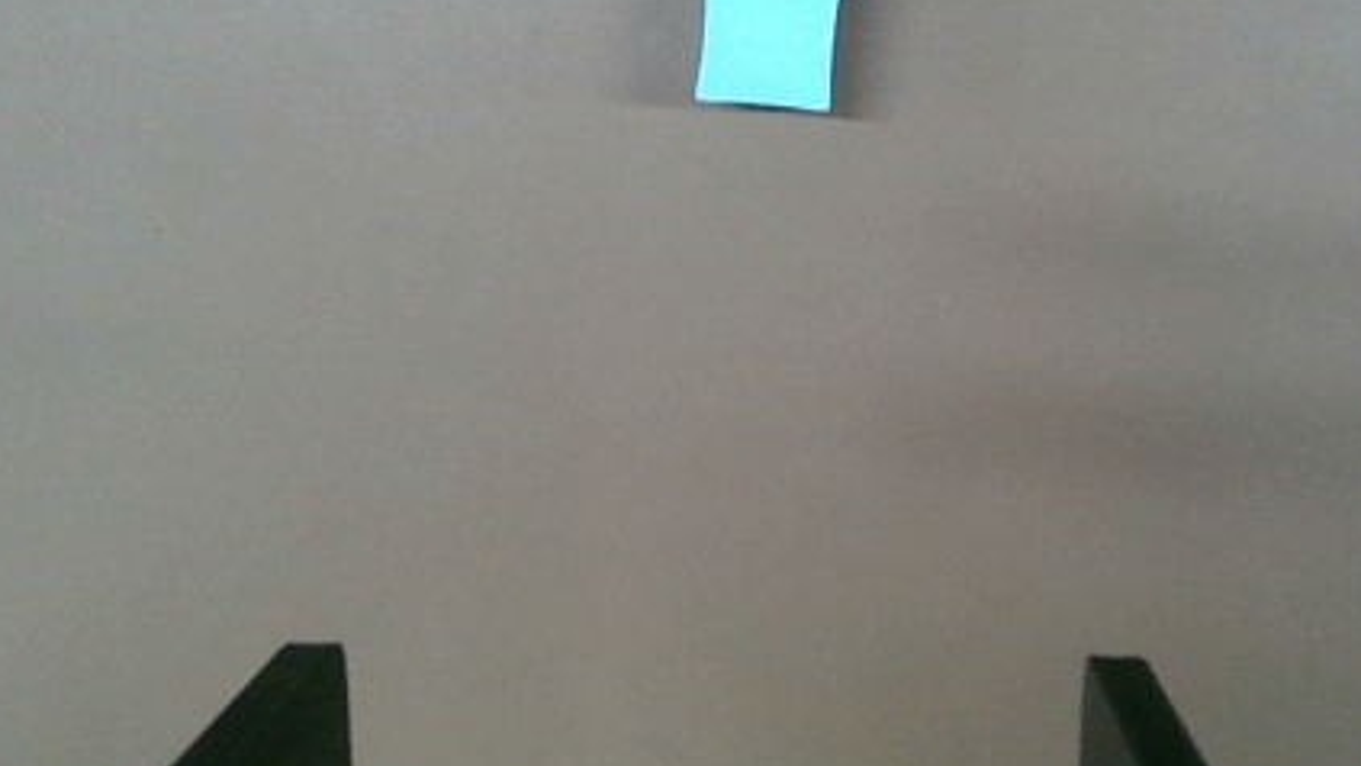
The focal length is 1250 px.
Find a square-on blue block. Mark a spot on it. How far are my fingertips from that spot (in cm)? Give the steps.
Where the fingertips would meet: at (716, 726), depth ~ 16.4 cm
Square-on blue block: at (767, 49), depth ~ 55.0 cm
Forward = object depth - fingertip depth = 55.0 - 16.4 = 38.6 cm
Right of the fingertips ~ -0.2 cm
Down from the fingertips ~ -15.3 cm
Distance = sqrt(forward**2 + right**2 + down**2) = sqrt(38.6**2 + (-0.2)**2 + (-15.3)**2) = 41.5 cm
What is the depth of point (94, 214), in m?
0.619
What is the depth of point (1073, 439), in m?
0.637
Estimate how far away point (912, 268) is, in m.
0.623
